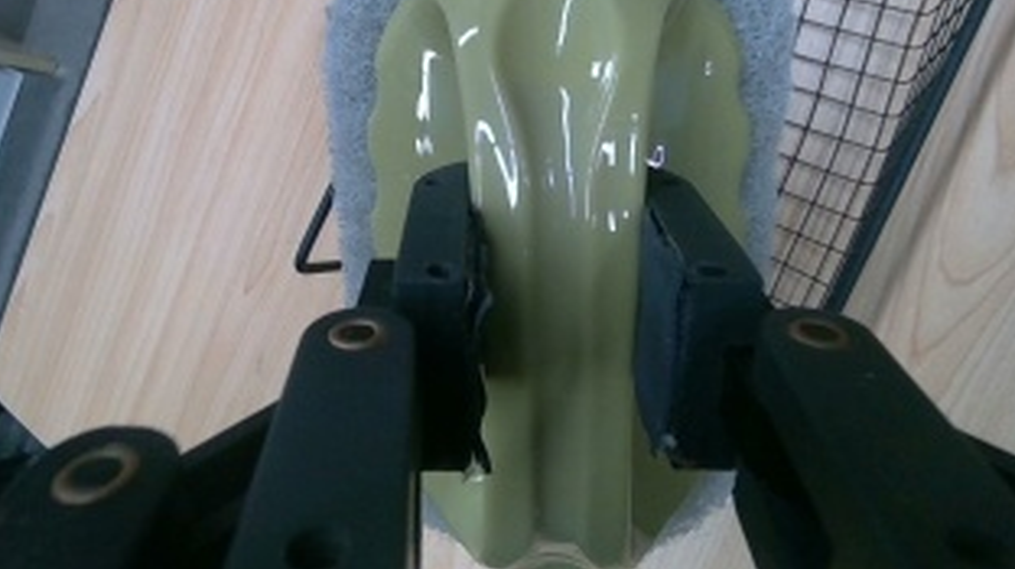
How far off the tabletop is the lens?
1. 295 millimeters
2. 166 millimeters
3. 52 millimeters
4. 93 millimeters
1
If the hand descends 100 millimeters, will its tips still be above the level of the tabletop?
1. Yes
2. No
1
